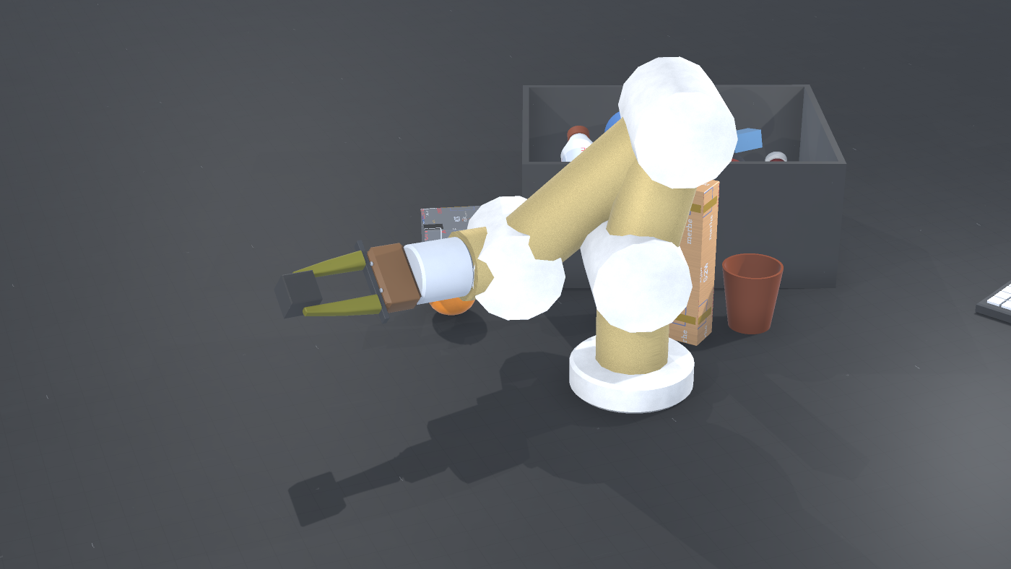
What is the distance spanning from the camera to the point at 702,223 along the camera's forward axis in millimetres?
1916

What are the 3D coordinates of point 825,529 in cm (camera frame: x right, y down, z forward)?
(31.4, 24.1, 163.6)

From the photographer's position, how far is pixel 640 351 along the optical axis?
1.84 meters

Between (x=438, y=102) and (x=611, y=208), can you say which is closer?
(x=611, y=208)

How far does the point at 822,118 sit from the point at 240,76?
1.14 meters

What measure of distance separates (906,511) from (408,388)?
0.57 metres

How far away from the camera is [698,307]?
1.96m

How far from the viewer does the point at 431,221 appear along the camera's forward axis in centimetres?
217.1

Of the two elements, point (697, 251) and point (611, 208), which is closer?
point (611, 208)

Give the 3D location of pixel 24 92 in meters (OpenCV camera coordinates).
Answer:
(-0.820, -0.328, 2.838)

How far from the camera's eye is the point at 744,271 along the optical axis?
2.04 meters

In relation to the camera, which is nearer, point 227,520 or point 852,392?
point 227,520

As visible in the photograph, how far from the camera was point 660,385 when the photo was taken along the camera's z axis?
183.2 centimetres

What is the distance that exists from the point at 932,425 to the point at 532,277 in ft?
1.54

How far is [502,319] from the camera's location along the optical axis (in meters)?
2.05

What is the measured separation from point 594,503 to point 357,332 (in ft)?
1.53

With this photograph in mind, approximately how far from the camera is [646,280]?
1782 mm

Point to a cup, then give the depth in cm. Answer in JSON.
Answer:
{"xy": [751, 291], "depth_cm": 197.8}
